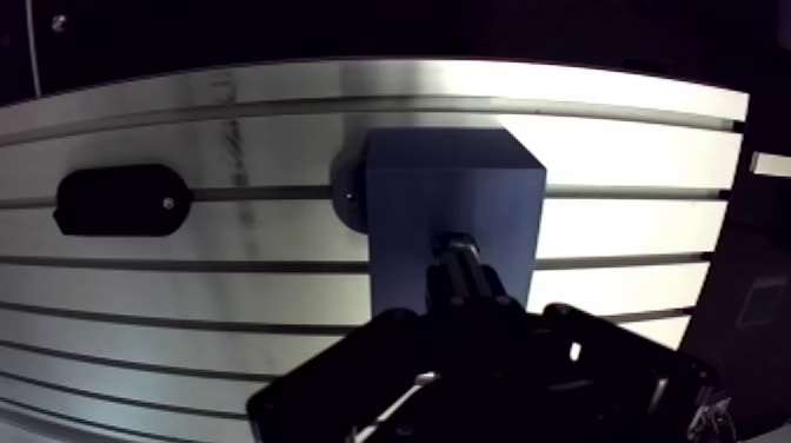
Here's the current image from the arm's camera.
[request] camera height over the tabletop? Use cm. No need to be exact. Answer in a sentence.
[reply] The camera is at 24 centimeters.
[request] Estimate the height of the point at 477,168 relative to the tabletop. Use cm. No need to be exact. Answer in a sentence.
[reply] Its height is 7 centimeters.
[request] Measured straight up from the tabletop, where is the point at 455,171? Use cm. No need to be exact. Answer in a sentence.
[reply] Its height is 7 centimeters.
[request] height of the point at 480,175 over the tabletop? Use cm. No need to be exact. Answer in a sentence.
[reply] It's 7 centimeters up.
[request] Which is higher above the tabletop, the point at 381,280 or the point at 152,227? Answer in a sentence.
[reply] The point at 381,280 is higher.
